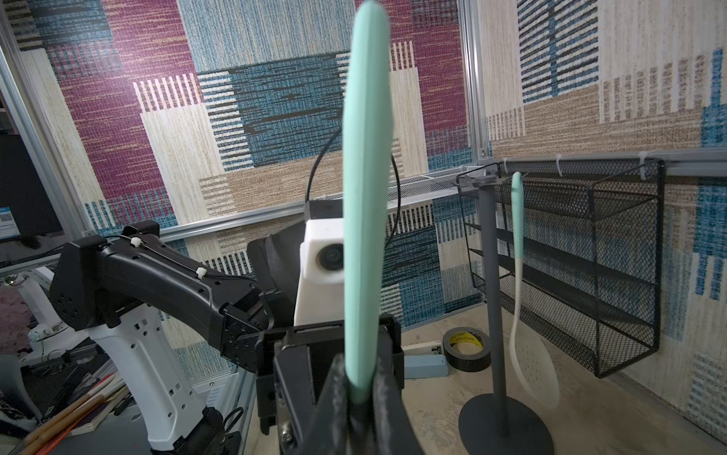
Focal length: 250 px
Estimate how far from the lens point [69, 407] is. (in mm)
636 mm.
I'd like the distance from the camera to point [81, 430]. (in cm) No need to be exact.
61 cm.
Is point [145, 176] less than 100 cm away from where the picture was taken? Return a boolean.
True
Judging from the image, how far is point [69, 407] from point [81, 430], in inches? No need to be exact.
3 in.
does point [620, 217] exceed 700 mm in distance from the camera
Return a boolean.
False
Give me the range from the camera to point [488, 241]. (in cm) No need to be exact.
35 cm.
